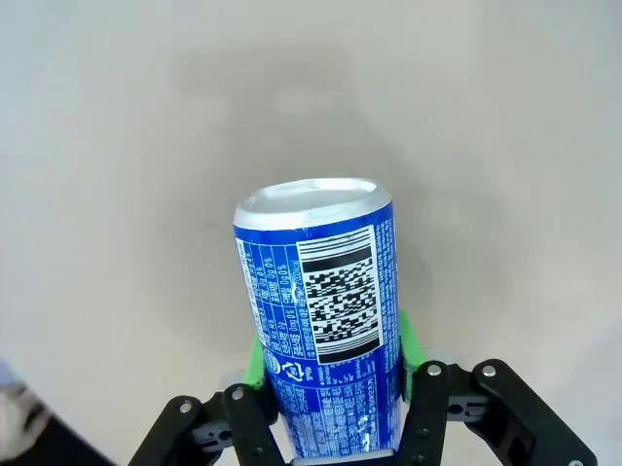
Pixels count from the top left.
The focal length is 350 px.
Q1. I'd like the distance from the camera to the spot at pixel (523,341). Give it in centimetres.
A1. The spot at pixel (523,341) sits about 19.7 centimetres away.

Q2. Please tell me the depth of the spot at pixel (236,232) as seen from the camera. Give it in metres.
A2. Its depth is about 0.106 metres.

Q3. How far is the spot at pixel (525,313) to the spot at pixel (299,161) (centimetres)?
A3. approx 16.5 centimetres

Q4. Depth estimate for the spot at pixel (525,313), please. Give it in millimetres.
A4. Roughly 190 millimetres from the viewpoint.

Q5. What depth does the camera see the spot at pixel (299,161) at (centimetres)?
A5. 16.3 centimetres, roughly.

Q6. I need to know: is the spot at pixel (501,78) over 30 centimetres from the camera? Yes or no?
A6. no

